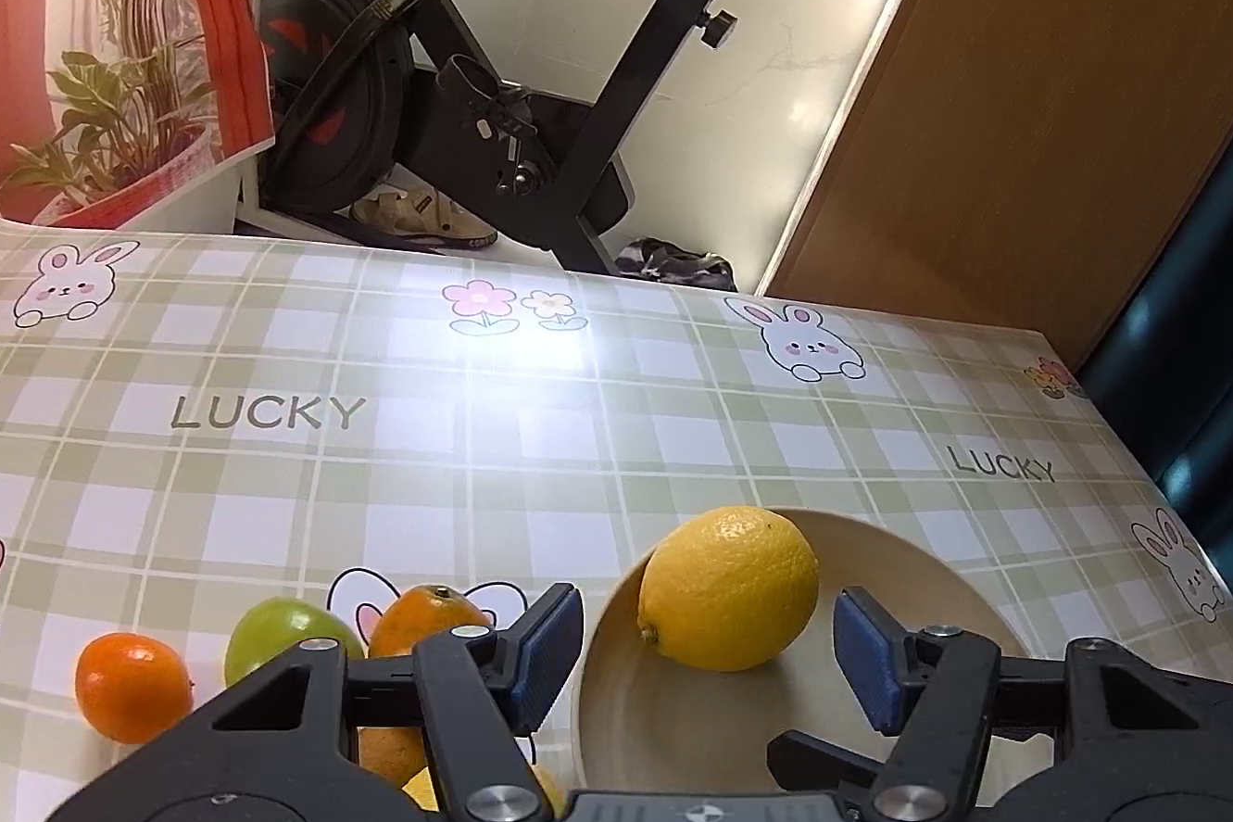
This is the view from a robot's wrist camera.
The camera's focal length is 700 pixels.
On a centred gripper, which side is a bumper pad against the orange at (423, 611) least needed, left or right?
right
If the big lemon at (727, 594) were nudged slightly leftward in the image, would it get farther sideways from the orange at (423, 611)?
no
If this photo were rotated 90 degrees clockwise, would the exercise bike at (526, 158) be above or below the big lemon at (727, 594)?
above
